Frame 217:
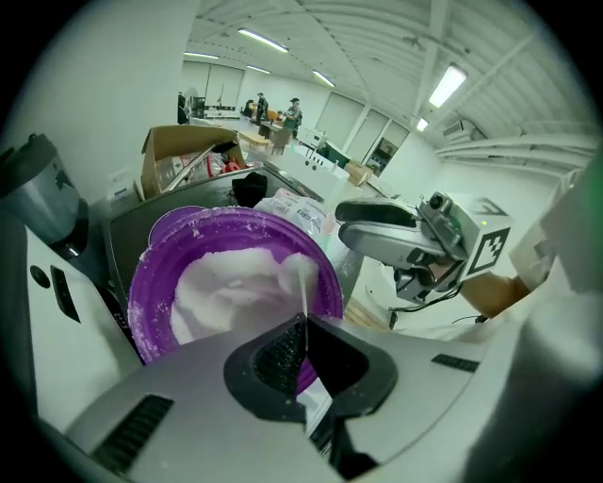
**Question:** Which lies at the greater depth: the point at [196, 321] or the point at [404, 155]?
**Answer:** The point at [404, 155] is further.

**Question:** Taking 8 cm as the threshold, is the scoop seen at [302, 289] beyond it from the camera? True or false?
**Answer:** True

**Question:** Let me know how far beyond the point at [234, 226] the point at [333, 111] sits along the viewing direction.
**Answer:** Depth difference is 395 cm.

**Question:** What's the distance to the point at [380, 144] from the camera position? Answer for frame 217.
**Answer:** Approximately 406 cm.

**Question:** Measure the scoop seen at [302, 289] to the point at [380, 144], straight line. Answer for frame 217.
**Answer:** Approximately 592 cm.

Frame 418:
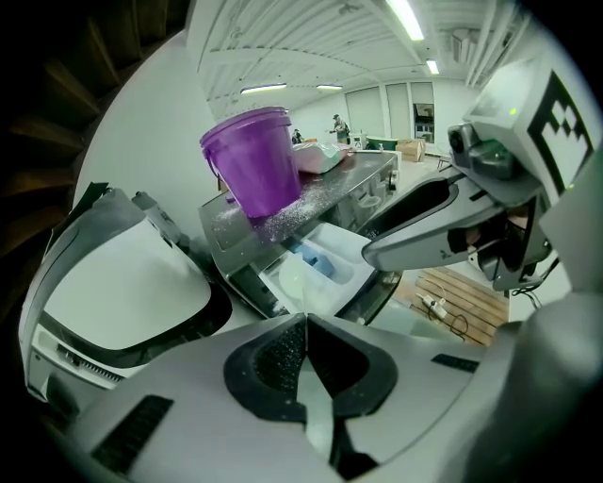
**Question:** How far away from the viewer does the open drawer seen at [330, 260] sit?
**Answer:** 22 cm, roughly.

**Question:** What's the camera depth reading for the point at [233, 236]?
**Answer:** 24 cm.

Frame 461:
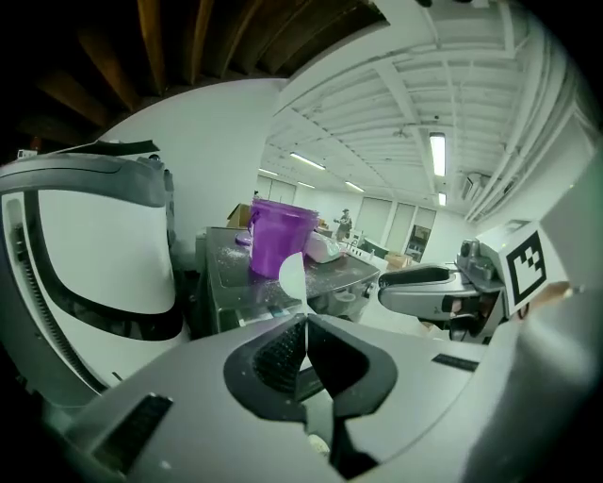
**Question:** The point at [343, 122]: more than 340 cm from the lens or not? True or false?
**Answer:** False

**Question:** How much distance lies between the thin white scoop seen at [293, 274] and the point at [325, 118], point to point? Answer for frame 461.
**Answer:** Estimated: 290 cm.

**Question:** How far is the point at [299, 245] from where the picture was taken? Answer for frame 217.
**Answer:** It's about 16 cm away.

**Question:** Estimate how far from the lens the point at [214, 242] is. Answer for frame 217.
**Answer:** Estimated at 15 cm.

